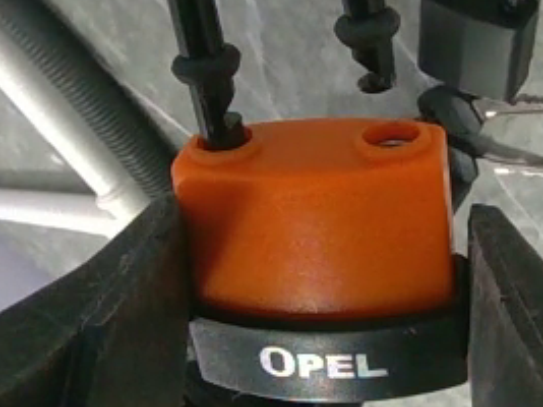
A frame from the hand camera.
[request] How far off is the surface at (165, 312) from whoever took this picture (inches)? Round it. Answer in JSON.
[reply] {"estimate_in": 5}
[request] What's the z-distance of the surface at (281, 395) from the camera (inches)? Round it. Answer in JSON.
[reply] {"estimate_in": 6}
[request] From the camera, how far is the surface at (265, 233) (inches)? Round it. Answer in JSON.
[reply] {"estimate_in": 5}
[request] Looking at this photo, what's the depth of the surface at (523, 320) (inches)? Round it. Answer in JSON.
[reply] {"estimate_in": 4}
